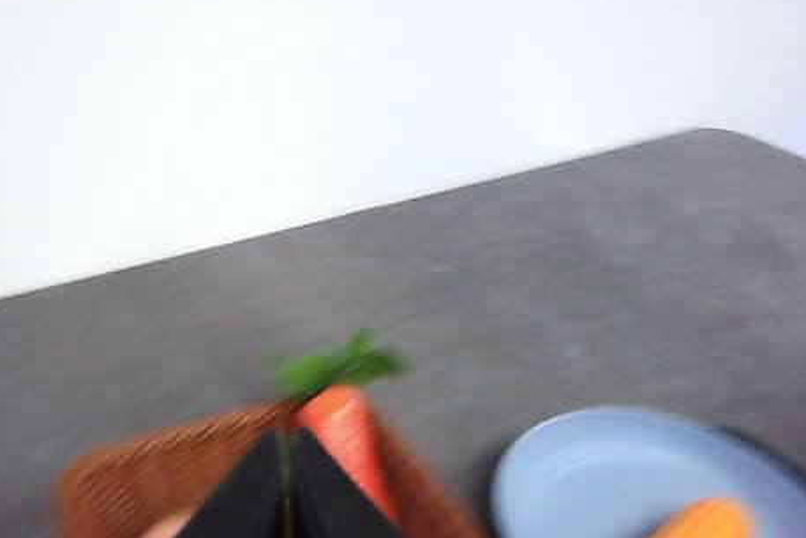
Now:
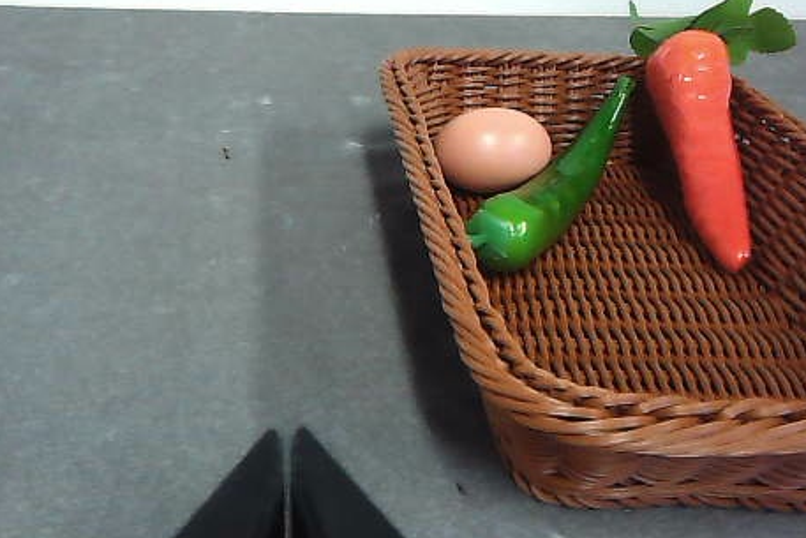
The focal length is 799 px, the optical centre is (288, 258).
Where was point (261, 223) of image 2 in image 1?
out of view
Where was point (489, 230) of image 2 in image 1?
out of view
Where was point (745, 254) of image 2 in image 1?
out of view
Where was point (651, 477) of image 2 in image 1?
out of view
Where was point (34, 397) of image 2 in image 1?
out of view
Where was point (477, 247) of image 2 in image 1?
out of view
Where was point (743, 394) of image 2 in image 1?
out of view
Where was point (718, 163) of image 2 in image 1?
out of view
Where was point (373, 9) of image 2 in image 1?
[39, 287]
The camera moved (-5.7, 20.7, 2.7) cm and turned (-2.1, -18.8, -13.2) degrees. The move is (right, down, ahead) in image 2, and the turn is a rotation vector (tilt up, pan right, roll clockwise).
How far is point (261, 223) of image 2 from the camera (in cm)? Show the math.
Same point in image 1: out of view, so can't triangulate
Depth ≈ 42.1 cm
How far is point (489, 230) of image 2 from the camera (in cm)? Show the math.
Same point in image 1: out of view, so can't triangulate
Depth ≈ 33.6 cm
